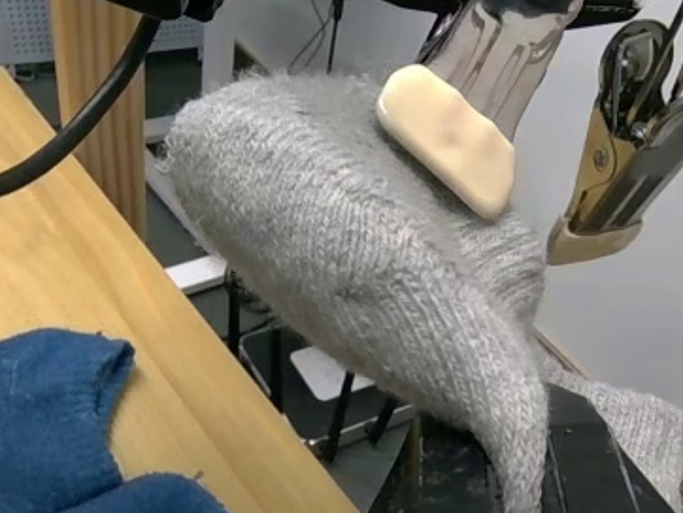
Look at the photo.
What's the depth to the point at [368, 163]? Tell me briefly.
The distance between the lens and the point at [368, 163] is 3.4 inches.
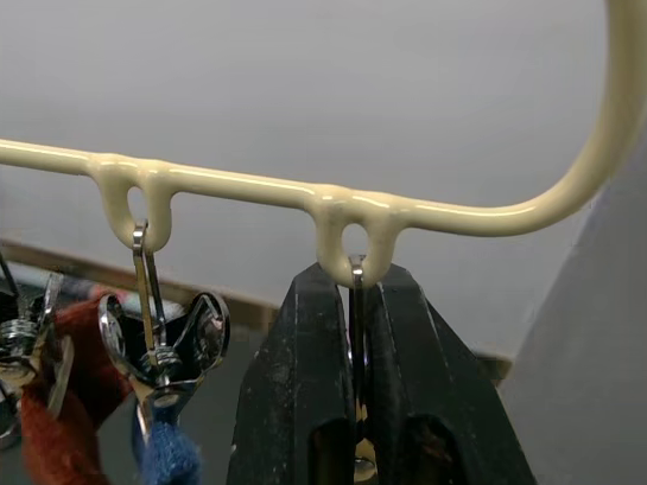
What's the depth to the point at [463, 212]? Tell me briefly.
The distance between the lens and the point at [463, 212] is 2.9 inches.
